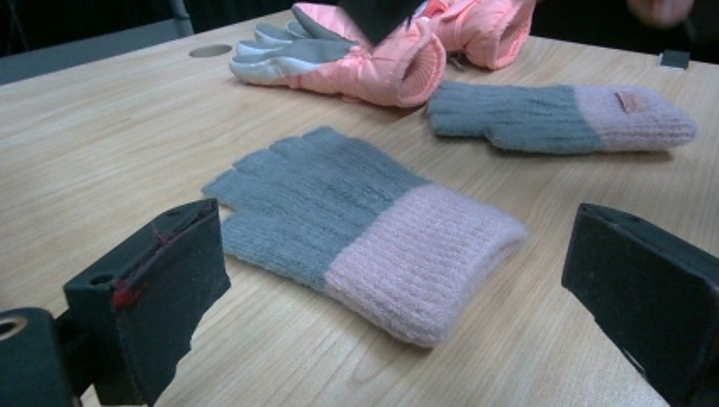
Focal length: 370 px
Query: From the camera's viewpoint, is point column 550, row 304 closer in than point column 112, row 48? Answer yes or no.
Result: Yes.
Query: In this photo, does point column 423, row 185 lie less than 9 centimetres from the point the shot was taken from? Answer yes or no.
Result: No.
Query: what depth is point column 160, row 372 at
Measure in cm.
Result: About 6.8 centimetres.
